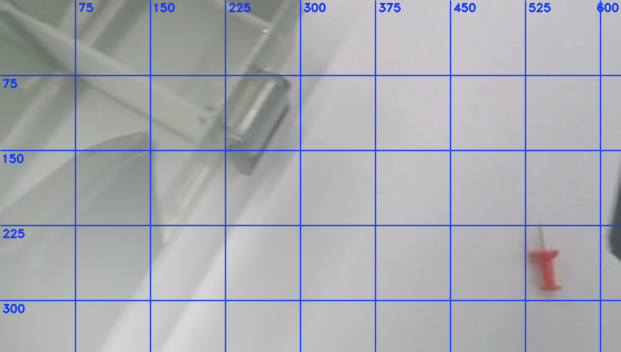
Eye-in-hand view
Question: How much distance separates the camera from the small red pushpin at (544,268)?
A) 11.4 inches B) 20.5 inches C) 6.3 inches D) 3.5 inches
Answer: C

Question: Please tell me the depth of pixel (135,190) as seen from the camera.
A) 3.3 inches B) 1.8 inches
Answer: A

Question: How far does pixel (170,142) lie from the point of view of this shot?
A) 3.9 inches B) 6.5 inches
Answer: B

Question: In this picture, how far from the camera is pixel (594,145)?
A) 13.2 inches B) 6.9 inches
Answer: B

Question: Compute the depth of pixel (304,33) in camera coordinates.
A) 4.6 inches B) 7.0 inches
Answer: B

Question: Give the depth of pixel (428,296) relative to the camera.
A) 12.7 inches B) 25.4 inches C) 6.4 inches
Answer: C

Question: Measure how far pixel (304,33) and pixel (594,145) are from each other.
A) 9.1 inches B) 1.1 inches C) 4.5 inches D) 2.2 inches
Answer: C

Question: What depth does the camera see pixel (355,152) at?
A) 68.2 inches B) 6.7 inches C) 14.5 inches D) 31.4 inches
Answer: B

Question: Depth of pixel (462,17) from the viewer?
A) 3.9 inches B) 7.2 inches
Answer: B

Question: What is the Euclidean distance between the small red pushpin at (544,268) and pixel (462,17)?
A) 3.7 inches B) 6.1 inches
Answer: A

